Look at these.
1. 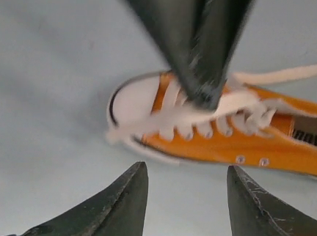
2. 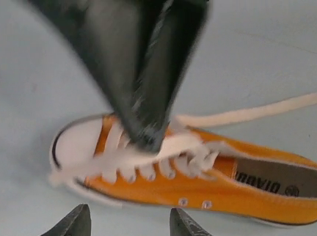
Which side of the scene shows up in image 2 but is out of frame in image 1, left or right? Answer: right
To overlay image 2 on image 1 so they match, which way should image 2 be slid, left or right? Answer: right
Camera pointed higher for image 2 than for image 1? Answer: yes
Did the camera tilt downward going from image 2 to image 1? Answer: yes
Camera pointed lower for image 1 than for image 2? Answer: yes
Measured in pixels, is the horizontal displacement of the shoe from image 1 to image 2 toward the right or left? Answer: left
